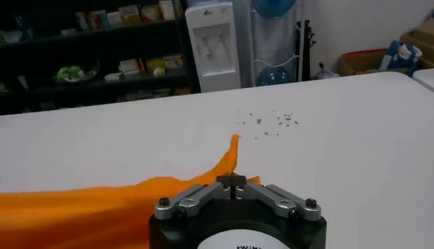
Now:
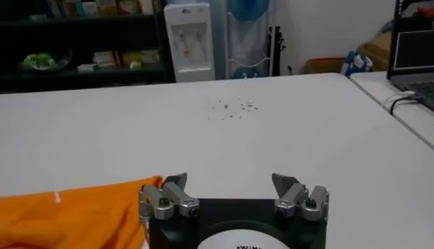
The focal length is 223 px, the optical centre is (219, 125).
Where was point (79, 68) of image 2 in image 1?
[106, 77]
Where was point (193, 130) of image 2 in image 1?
[221, 153]
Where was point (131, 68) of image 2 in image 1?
[155, 74]
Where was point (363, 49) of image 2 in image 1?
[408, 38]
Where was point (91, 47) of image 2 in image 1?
[116, 56]
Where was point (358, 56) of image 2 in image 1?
[403, 46]
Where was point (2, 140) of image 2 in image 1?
[19, 166]
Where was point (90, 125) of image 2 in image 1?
[107, 147]
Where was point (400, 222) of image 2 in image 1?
out of view
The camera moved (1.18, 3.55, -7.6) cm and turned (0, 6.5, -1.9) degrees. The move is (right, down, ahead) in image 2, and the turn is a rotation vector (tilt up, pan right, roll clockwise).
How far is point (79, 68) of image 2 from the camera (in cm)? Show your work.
Match in image 1: (106, 77)
Lens distortion: small
Corrected for the turn = (106, 77) rotated by (0, -6.5, 1.9) degrees = (74, 69)
Shift in x = 74 - 79 = -5 px, too small to triangulate
Depth by eye ≈ 173.4 cm
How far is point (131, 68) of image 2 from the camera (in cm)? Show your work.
Match in image 1: (155, 74)
Lens distortion: small
Corrected for the turn = (155, 74) rotated by (0, -6.5, 1.9) degrees = (128, 69)
Shift in x = 128 - 131 = -3 px, too small to triangulate
Depth by eye ≈ 170.7 cm
